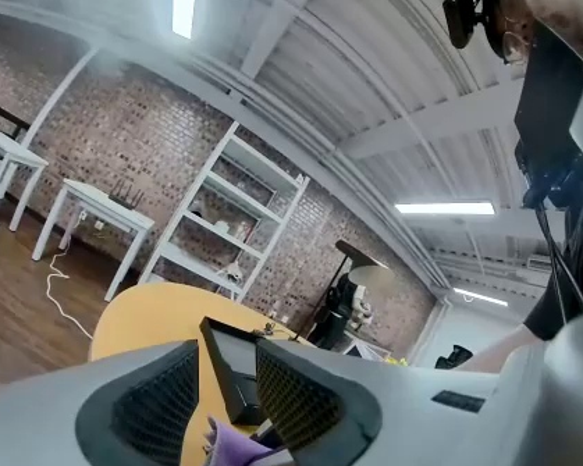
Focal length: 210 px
> Work out which of the spot at x=288, y=148 and the spot at x=365, y=207 is closer to the camera.
the spot at x=288, y=148
> What's the distance to the spot at x=173, y=234 from the camera position?
around 2.18 meters
> In this picture, how far from the camera is the spot at x=152, y=355?
around 0.07 meters
> Give the depth of the spot at x=305, y=91 relative to the camera.
around 2.33 meters
> Work out how far the spot at x=135, y=117 is from the camera's viewpoint.
around 1.85 meters
